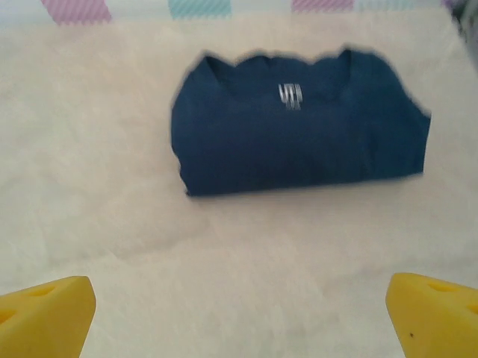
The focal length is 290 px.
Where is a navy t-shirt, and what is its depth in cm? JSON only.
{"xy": [299, 149], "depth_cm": 25.9}
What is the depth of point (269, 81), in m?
0.30
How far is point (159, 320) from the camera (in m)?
0.25
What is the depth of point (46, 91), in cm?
36.7
